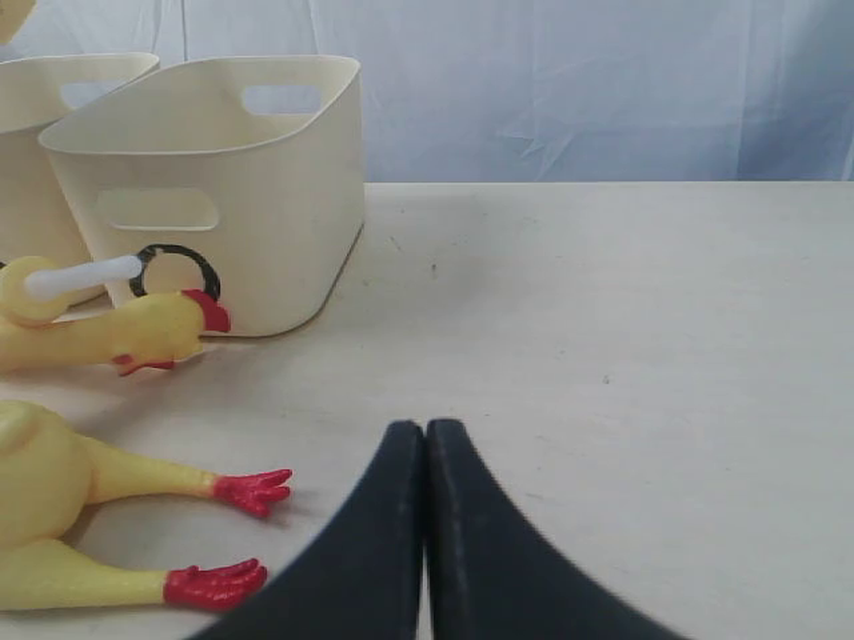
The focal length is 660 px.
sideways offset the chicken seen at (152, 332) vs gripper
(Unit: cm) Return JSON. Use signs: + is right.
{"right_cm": -16.4}
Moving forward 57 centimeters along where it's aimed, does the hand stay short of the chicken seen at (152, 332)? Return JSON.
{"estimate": false}
